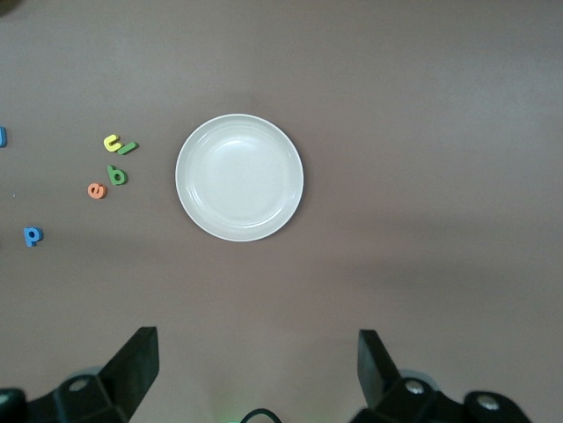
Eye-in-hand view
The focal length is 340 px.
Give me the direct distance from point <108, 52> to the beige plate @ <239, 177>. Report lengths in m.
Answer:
0.273 metres.
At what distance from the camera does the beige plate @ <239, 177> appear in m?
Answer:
0.550 metres.
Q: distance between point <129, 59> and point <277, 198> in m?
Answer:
0.311 metres.
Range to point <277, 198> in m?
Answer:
0.556 metres.
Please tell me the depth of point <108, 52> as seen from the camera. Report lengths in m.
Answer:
0.513 metres.
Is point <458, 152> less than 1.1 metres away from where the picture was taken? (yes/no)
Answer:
Yes.
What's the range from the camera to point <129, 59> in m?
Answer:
0.515 metres.
